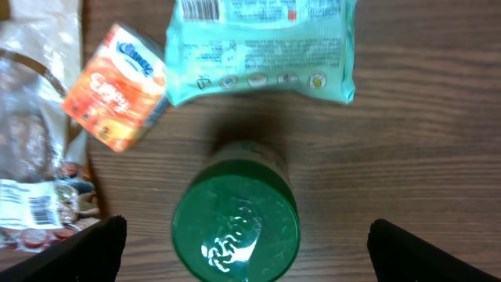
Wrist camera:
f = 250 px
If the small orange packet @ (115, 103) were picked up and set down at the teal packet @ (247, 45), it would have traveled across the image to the right.
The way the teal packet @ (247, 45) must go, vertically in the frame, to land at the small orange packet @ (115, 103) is down.
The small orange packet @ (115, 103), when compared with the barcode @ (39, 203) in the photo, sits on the right.
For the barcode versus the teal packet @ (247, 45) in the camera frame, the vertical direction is down.
